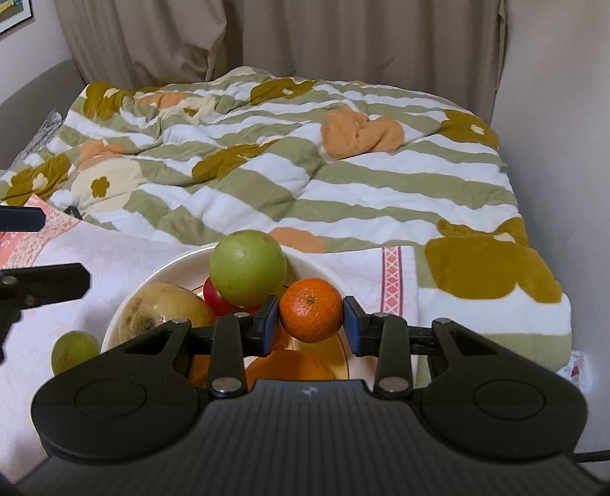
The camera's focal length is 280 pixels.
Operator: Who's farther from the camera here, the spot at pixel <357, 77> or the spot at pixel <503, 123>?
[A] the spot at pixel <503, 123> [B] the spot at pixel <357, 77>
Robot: B
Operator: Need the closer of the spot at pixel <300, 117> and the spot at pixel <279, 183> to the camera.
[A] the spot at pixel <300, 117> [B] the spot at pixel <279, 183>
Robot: B
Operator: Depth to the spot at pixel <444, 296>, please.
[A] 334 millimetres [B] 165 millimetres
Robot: A
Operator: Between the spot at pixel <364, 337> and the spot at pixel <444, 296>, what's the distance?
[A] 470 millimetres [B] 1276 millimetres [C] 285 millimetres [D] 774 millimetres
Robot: C
